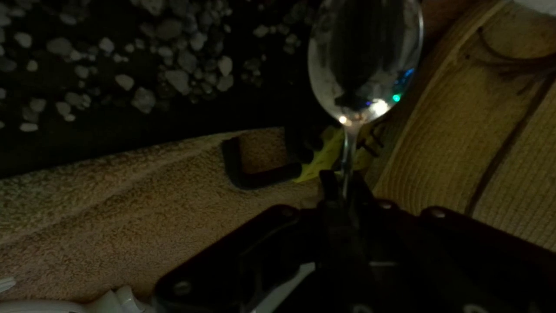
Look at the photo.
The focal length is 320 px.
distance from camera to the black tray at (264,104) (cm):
15.2
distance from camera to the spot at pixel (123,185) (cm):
17.4
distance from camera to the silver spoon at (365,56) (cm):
12.8
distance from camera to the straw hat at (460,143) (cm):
19.0
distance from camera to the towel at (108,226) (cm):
19.8
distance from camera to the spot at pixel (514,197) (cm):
18.6
